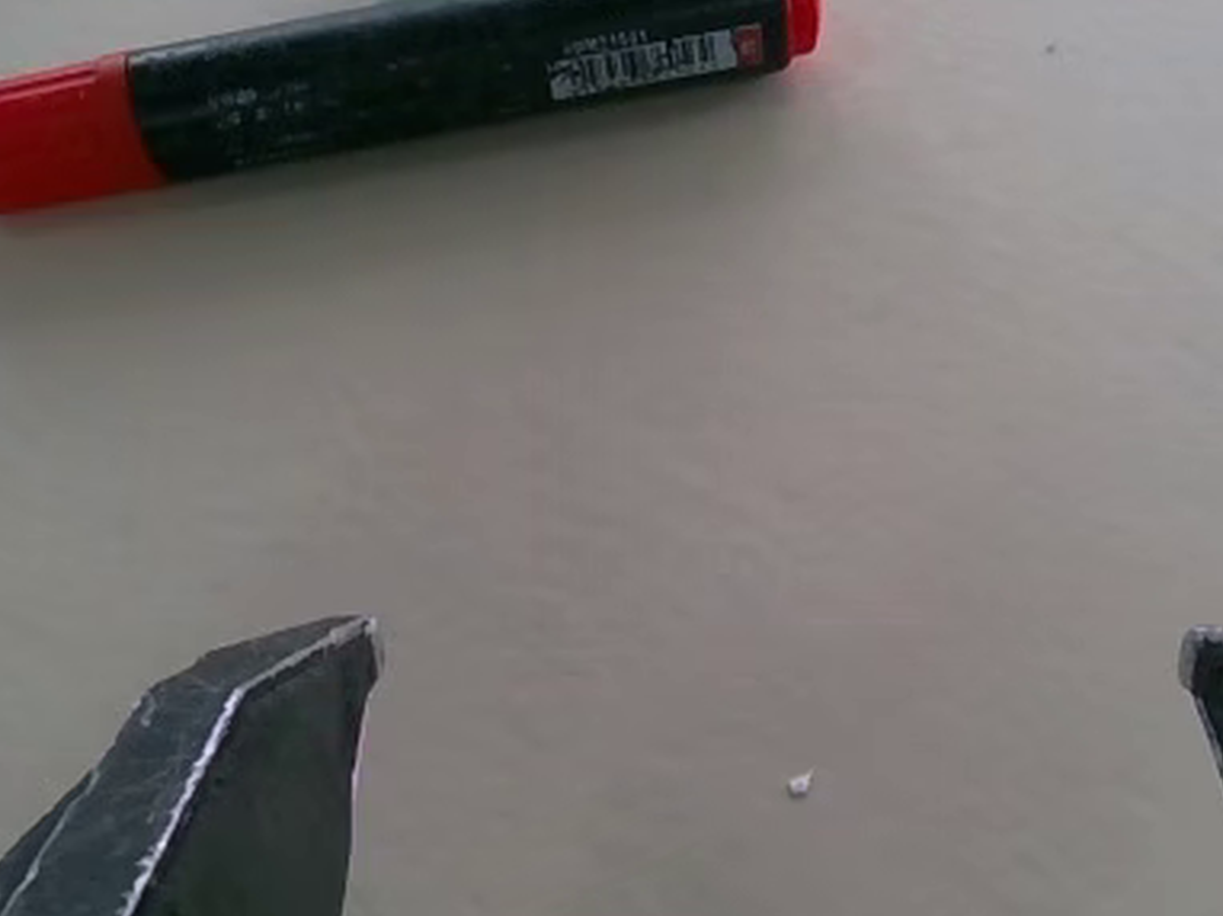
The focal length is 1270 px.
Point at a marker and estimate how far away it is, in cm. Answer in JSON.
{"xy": [721, 11], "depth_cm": 18.0}
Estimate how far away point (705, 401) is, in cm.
16.3
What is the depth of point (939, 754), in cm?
13.4
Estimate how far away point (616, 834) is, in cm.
13.1
